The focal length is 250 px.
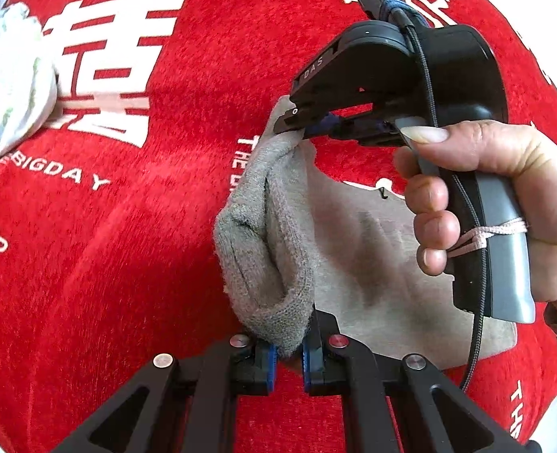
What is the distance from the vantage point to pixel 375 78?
0.103 meters

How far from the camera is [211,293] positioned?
0.185 metres

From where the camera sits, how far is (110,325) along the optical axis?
14.5 centimetres

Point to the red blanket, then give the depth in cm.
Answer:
(107, 256), 19.3 cm

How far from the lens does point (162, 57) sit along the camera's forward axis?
29.5 centimetres

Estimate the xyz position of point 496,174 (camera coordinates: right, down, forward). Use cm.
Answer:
(9.3, -2.3, 7.4)

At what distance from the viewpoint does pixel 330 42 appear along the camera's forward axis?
0.105 meters

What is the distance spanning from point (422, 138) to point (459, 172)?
2.4 centimetres

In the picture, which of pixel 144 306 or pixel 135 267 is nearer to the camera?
pixel 144 306

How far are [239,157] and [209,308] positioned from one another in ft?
0.831

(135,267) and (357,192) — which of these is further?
(357,192)

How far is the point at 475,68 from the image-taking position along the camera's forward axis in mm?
60

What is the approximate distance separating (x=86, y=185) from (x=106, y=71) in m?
0.221

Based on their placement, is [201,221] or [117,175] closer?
[201,221]

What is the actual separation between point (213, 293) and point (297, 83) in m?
0.165

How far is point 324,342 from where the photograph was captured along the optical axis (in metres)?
0.081

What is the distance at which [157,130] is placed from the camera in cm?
36.7

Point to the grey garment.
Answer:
(369, 260)

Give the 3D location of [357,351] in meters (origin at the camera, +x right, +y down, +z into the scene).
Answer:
(0.026, 0.042, 0.072)
